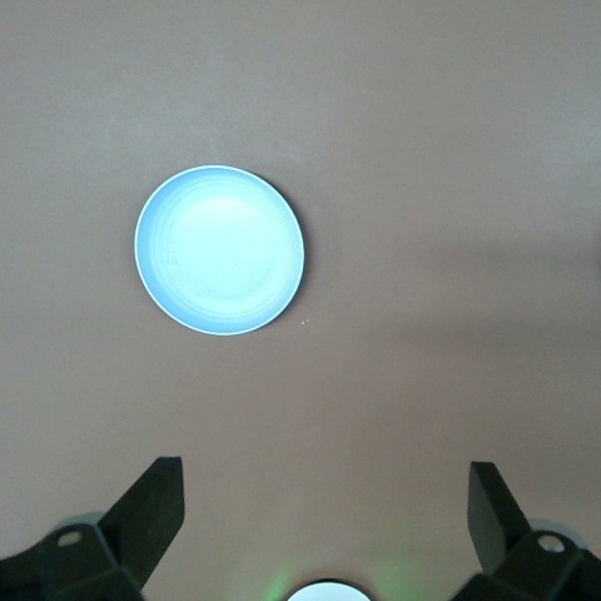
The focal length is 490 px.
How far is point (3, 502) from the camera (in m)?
0.669
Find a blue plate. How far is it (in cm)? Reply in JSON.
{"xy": [218, 234], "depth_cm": 58.1}
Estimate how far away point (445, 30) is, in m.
0.535
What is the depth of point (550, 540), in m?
0.106
